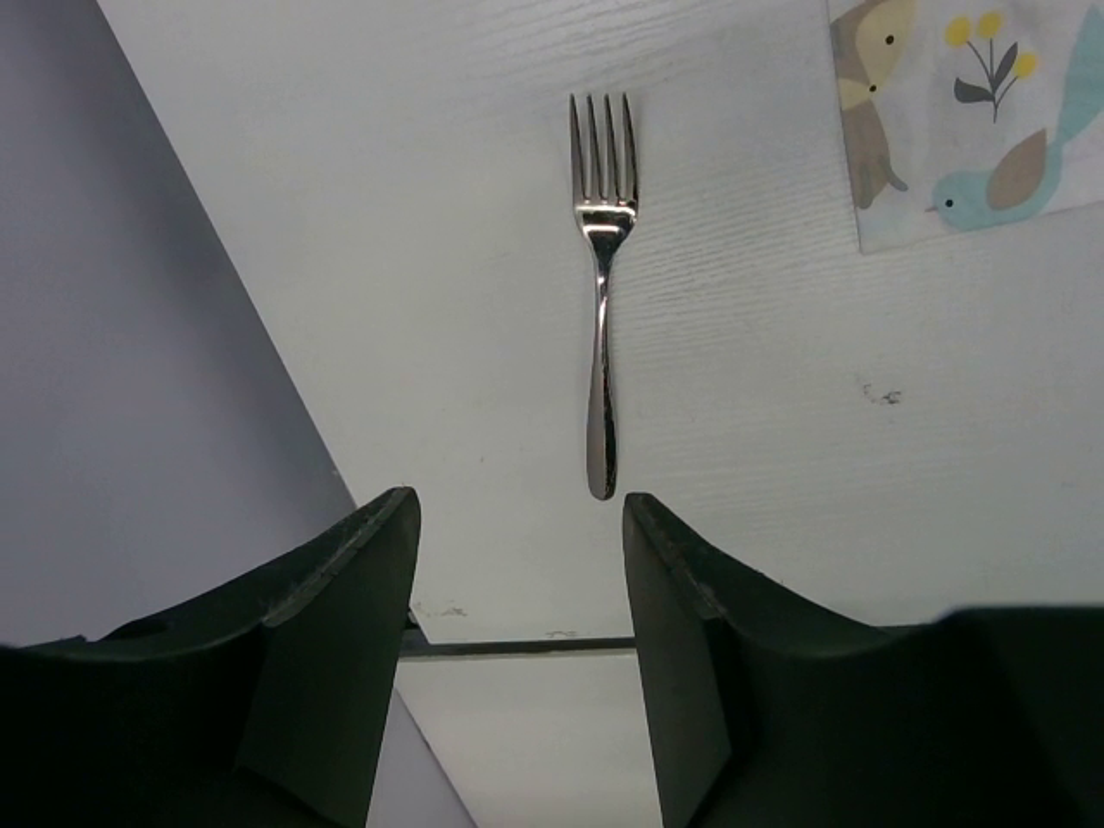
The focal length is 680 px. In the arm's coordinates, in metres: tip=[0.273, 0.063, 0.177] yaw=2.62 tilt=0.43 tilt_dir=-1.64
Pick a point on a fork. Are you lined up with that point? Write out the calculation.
Fork: at (597, 294)
Where the gripper would land: (609, 286)
Error right in the image ≈ -0.005 m
Error up in the image ≈ -0.003 m
Image right, in the arm's axes = (cos(yaw), sin(yaw)) = (cos(2.62), sin(2.62)) = (-0.867, 0.498)
Image up, in the arm's axes = (-sin(yaw), cos(yaw)) = (-0.498, -0.867)
Move = error right · image right + error up · image up = -0.005 · (-0.867, 0.498) + (-0.003) · (-0.498, -0.867) = (0.006, 0.000) m
New position = tip + move = (0.273, 0.063) + (0.006, 0.000) = (0.279, 0.063) m
Distance to move = √(0.006² + 0.000²) = 0.006 m
Lined up (within 0.02 m)? 0.006 < 0.02, so yes
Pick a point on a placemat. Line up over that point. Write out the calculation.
Placemat: at (968, 121)
Where the gripper would land: (609, 286)
Error right in the image ≈ 0.122 m
Error up in the image ≈ 0.068 m
Image right, in the arm's axes = (cos(yaw), sin(yaw)) = (cos(2.62), sin(2.62)) = (-0.867, 0.498)
Image up, in the arm's axes = (-sin(yaw), cos(yaw)) = (-0.498, -0.867)
Move = error right · image right + error up · image up = 0.122 · (-0.867, 0.498) + 0.068 · (-0.498, -0.867) = (-0.140, 0.002) m
New position = tip + move = (0.273, 0.063) + (-0.140, 0.002) = (0.133, 0.065) m
Distance to move = √((-0.140)² + 0.002²) = 0.140 m
Lined up before moving (within 0.02 m)? 0.140 ≥ 0.02, so no
